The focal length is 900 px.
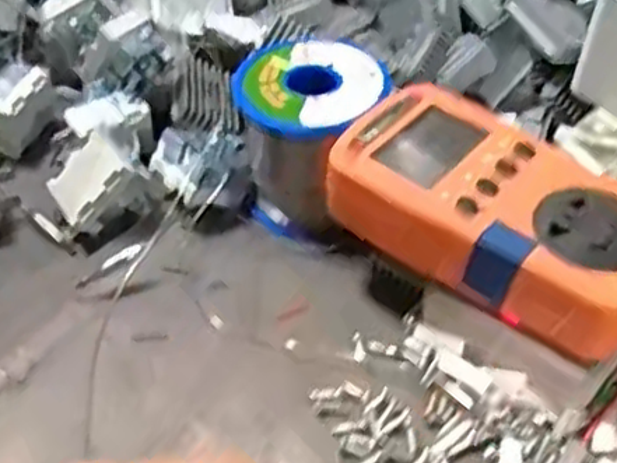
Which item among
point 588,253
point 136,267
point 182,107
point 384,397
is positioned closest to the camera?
point 588,253

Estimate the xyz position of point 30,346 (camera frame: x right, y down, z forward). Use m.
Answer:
(-0.110, 0.045, 0.358)

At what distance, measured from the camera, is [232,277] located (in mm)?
391

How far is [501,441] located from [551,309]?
0.054 meters

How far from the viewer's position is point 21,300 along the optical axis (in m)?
0.379

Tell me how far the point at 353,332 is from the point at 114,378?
96mm

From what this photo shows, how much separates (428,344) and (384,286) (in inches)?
1.45

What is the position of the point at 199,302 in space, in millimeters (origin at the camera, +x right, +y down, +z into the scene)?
(-45, 30, 378)

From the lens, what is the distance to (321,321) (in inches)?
14.67

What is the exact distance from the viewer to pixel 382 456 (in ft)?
1.073

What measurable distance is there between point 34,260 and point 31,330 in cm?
4.2

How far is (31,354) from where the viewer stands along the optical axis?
1.166 ft

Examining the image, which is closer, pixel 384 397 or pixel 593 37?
pixel 384 397

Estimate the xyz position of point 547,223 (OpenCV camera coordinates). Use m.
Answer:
(0.085, -0.003, 0.320)

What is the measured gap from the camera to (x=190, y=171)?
39.9cm

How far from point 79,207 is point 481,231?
6.91 inches

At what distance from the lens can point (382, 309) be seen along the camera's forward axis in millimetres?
376

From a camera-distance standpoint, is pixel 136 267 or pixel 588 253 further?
pixel 136 267

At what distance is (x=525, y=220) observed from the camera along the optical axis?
320 mm

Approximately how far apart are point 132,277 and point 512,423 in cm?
16.5

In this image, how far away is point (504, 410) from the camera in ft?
1.103

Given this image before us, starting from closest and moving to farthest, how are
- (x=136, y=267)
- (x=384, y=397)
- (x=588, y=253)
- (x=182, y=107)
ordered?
(x=588, y=253)
(x=384, y=397)
(x=136, y=267)
(x=182, y=107)
